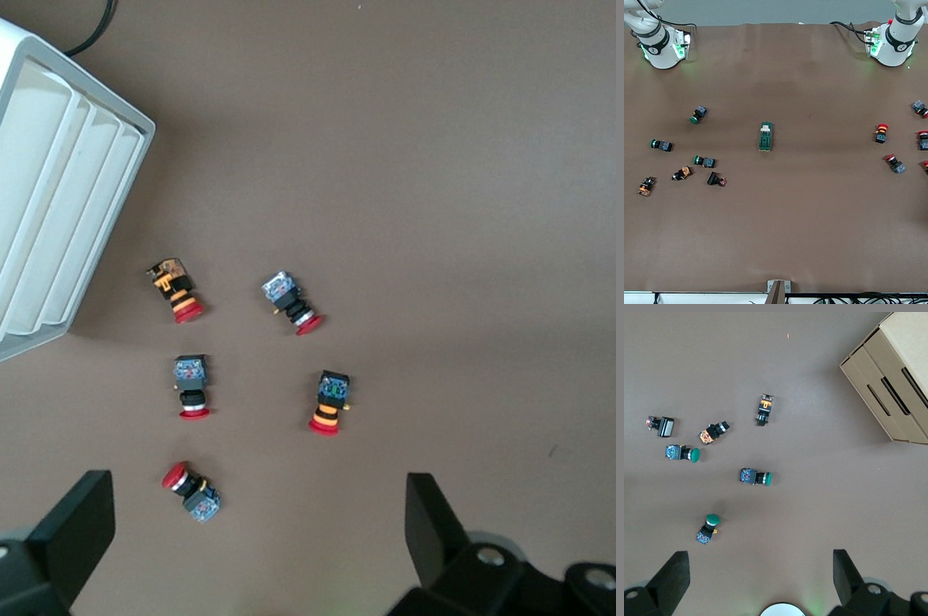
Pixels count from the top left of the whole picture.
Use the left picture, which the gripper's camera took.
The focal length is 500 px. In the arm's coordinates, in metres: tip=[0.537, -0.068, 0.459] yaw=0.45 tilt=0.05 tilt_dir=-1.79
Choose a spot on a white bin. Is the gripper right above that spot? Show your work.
White bin: pixel (17, 205)
Spot straight below the gripper: (292, 319)
Offset right in the image ≈ -0.213 m
Offset up in the image ≈ 0.122 m
Image right, in the arm's axes = (cos(yaw), sin(yaw)) = (cos(0.45), sin(0.45)) = (0.900, 0.435)
Image up, in the arm's axes = (-sin(yaw), cos(yaw)) = (-0.435, 0.900)
Move = offset right × image right + offset up × image up = -0.213 × (0.900, 0.435) + 0.122 × (-0.435, 0.900) = (-0.245, 0.017) m
Target = tip + move = (0.537, -0.068) + (-0.245, 0.017) = (0.292, -0.051) m
Distance to move = √((-0.245)² + 0.017²) = 0.246 m
Lined up (within 0.02 m)? 0.246 ≥ 0.02, so no
